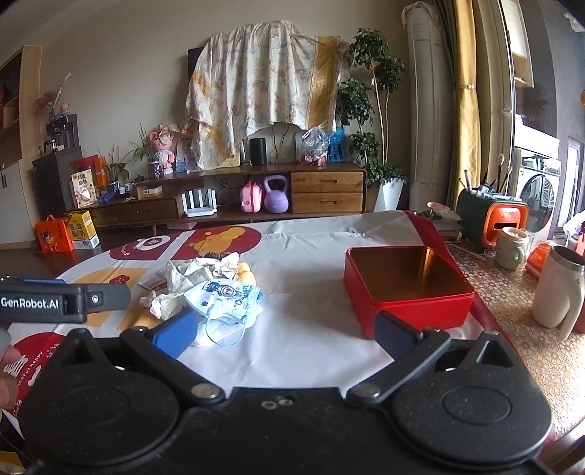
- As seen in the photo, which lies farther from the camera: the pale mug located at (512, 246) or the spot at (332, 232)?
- Of the two, the pale mug located at (512, 246) and the spot at (332, 232), the farther is the spot at (332, 232).
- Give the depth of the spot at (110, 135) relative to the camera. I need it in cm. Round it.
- The range from the camera to the spot at (110, 135) is 193 centimeters.
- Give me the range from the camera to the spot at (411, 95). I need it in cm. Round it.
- The z-distance from the camera to the spot at (411, 95) is 158 centimeters.
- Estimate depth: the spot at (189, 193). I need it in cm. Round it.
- From the viewpoint of this photo, the spot at (189, 193) is 197 centimeters away.
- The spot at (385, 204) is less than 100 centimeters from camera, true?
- No.
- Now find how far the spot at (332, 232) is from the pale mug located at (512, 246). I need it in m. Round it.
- As the crow flies, the pale mug located at (512, 246) to the spot at (332, 232) is 0.48 meters.
